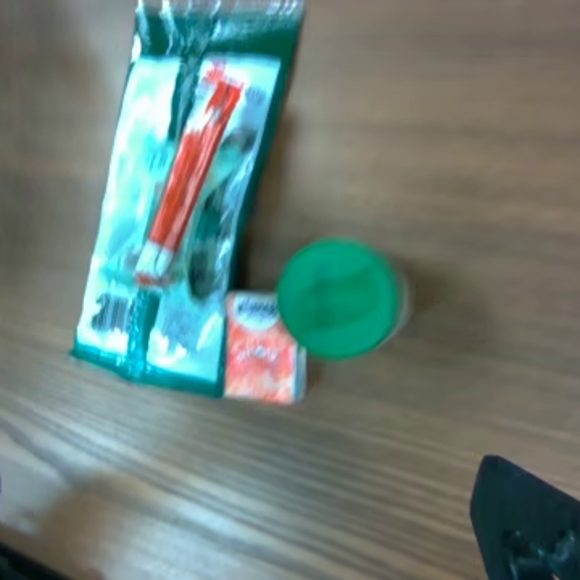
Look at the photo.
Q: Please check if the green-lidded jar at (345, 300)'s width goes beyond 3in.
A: No
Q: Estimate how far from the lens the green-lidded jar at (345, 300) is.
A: 10.9in
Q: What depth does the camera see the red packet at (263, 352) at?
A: 14.1in
